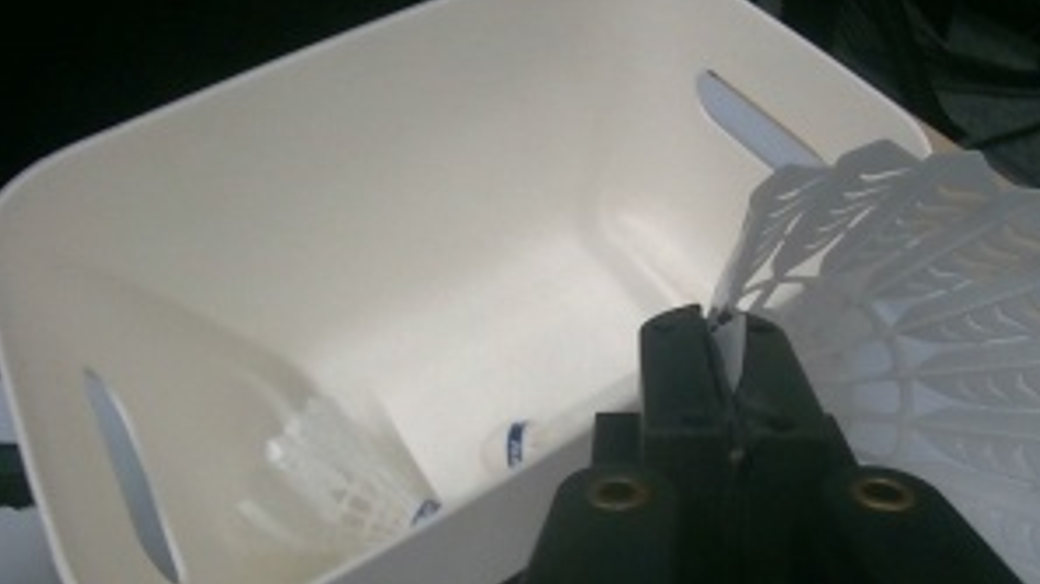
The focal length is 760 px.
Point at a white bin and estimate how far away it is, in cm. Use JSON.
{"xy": [397, 229], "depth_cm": 34.6}
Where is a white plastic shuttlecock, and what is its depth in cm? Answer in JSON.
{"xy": [337, 494], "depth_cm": 28.3}
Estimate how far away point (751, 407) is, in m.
0.09
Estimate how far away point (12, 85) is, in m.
1.02
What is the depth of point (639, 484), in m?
0.07
